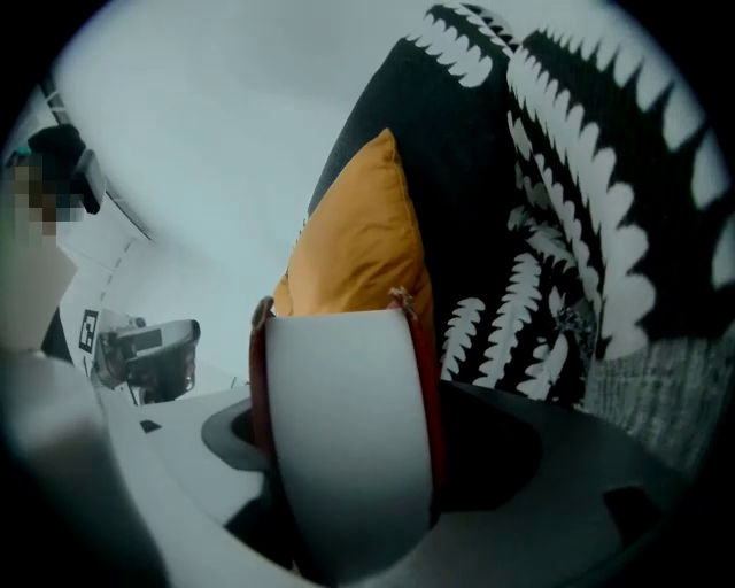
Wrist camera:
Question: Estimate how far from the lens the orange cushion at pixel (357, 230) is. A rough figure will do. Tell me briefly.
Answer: The depth is 19 centimetres.

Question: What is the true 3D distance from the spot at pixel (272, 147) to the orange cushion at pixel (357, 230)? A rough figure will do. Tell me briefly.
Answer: About 36 centimetres.

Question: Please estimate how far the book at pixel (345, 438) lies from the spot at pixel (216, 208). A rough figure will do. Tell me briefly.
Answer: Somewhere around 95 centimetres.

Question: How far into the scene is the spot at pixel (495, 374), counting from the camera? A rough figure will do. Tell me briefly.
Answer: Its depth is about 14 centimetres.

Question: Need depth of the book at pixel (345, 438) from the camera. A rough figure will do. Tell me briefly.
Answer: Somewhere near 6 centimetres.

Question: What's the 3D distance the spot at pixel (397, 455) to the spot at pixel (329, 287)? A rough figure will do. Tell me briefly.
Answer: Somewhere around 20 centimetres.

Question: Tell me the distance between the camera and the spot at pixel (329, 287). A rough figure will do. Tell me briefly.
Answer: The spot at pixel (329, 287) sits about 23 centimetres away.

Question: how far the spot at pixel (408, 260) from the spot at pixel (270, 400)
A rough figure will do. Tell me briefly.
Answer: It's about 17 centimetres.

